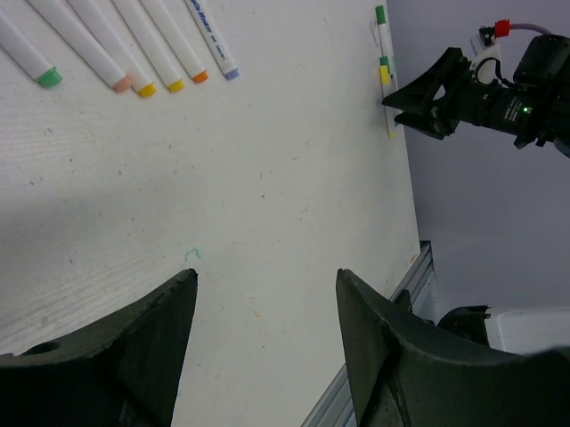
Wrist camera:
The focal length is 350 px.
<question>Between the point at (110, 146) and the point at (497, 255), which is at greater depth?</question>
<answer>point at (497, 255)</answer>
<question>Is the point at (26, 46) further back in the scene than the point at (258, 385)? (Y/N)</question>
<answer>N</answer>
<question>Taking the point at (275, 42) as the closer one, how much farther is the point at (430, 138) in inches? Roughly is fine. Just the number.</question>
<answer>14</answer>
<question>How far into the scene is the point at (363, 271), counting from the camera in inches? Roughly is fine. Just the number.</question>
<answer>20</answer>
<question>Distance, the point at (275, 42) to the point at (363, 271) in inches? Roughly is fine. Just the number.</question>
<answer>13</answer>
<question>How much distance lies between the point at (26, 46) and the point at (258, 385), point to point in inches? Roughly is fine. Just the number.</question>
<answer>12</answer>
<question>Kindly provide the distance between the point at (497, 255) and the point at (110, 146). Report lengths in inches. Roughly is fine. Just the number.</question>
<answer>29</answer>
